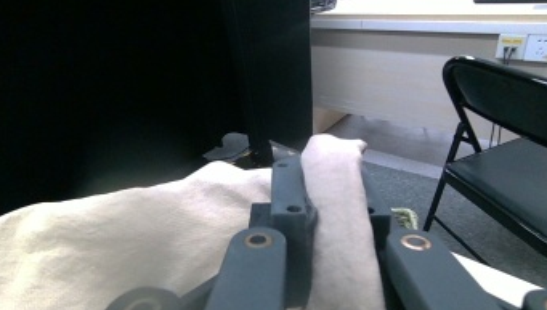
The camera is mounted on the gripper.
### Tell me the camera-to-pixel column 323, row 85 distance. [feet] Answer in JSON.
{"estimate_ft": 6}

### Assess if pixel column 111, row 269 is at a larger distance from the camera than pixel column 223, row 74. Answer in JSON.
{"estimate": false}

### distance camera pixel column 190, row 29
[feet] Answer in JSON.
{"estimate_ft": 6}

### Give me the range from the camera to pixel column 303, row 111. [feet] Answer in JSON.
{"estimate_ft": 5}

